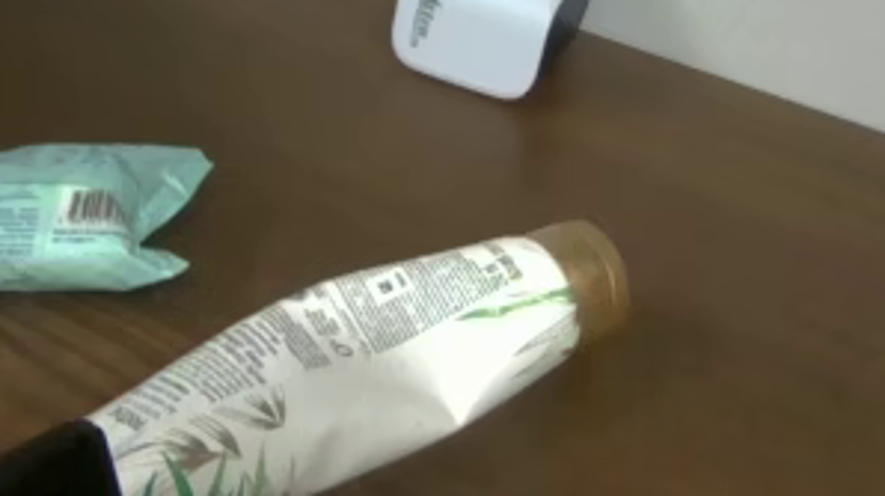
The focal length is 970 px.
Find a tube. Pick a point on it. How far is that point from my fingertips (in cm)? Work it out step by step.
Where the fingertips would meet: pixel (586, 478), depth: about 9.5 cm
Tube: pixel (381, 354), depth: about 30.2 cm
Ahead = object depth - fingertip depth = 30.2 - 9.5 = 20.7 cm
Right of the fingertips: about -6.5 cm
Down from the fingertips: about 3.8 cm
Straight-line distance = sqrt(ahead^2 + right^2 + down^2) = sqrt(20.7^2 + (-6.5)^2 + 3.8^2) = 22.0 cm
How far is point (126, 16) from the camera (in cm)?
55.3
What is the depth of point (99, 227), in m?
0.329
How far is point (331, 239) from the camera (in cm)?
41.0
